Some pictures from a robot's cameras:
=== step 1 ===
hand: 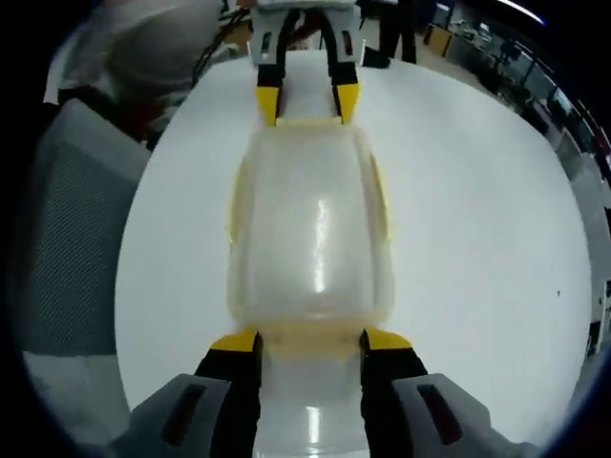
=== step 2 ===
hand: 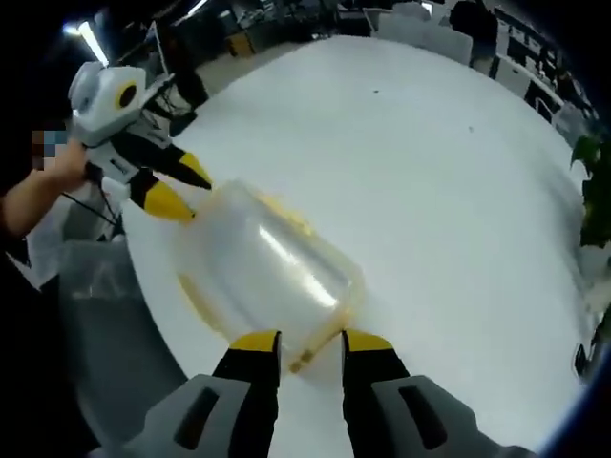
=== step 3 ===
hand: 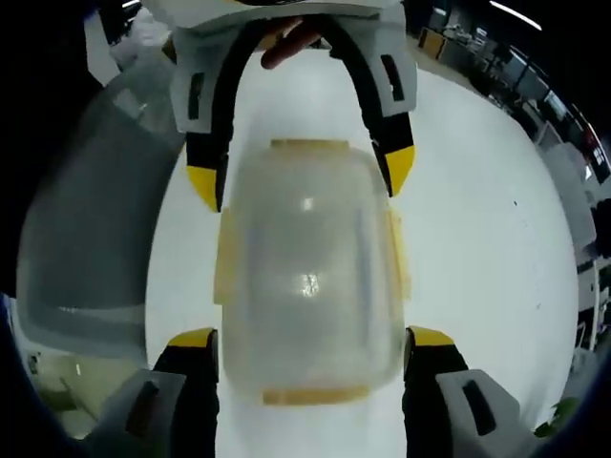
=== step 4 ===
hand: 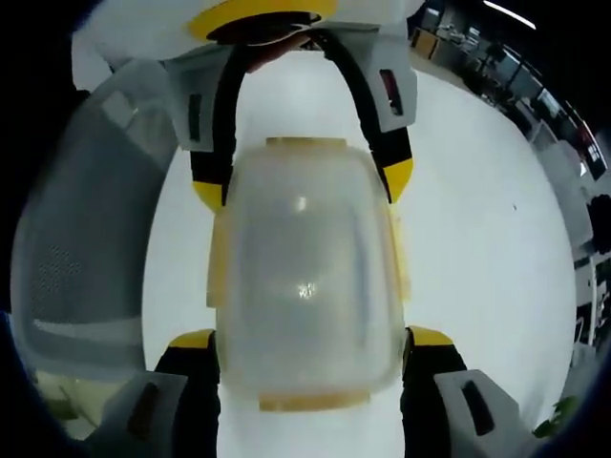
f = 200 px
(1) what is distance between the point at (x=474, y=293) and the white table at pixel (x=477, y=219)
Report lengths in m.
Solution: 0.110 meters.
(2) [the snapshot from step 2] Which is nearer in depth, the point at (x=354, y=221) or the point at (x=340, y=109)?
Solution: The point at (x=354, y=221).
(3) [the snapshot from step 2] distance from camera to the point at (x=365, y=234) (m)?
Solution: 0.224 meters.
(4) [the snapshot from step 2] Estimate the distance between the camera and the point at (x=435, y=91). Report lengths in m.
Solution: 0.325 meters.
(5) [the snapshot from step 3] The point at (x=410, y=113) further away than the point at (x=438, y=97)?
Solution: No.
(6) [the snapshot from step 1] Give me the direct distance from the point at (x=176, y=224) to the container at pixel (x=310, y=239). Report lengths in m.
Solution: 0.117 meters.
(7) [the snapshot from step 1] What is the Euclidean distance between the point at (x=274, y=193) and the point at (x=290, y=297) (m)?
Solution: 0.076 meters.
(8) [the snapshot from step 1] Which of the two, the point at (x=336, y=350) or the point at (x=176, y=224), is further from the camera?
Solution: The point at (x=176, y=224).
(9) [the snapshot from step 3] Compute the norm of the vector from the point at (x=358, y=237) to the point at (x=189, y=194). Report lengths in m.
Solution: 0.205 meters.
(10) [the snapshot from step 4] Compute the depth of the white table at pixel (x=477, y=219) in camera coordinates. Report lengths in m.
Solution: 0.219 meters.
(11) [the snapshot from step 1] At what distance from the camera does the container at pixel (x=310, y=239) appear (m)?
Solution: 0.134 meters.
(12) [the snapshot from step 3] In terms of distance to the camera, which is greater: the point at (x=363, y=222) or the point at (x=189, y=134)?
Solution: The point at (x=363, y=222).
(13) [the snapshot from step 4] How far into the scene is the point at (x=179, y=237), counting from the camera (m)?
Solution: 0.189 meters.
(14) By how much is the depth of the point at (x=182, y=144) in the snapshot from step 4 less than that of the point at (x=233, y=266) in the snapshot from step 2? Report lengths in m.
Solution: 0.152 meters.
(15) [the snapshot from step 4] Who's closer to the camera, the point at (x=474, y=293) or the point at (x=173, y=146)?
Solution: The point at (x=474, y=293).
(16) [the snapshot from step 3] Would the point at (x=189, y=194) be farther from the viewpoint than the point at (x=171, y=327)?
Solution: Yes.
